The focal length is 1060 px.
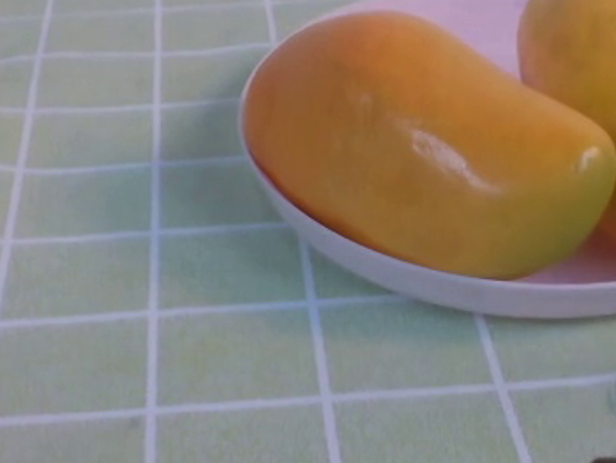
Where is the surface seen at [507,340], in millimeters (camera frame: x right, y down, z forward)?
(57, 31, 306)

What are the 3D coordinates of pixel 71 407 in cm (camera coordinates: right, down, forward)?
(-6.5, 4.8, 28.9)

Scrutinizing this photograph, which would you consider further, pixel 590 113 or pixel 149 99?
pixel 149 99

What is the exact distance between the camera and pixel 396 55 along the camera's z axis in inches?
12.06

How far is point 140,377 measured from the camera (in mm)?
298

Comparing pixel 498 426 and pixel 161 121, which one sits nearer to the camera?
pixel 498 426

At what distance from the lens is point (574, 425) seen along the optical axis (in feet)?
0.92

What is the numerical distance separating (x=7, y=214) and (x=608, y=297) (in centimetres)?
19.6

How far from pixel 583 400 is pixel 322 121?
0.11m

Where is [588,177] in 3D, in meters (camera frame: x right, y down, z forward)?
(0.073, -0.014, 0.284)

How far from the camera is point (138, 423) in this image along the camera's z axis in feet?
0.93

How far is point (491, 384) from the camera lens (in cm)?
29.3

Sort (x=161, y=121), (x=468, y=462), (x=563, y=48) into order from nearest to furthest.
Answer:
(x=468, y=462), (x=563, y=48), (x=161, y=121)

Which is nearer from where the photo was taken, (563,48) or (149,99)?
(563,48)

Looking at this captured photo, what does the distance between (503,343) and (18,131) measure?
0.20 m

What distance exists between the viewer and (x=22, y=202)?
36.6cm

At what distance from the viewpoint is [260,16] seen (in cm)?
47.2

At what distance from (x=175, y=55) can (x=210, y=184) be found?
96 mm

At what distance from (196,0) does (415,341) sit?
0.784 feet

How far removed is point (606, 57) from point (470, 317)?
84 millimetres

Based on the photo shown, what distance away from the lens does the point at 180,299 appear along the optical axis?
0.32 metres

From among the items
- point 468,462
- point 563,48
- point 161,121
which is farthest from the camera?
point 161,121

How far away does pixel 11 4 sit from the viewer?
1.601 feet
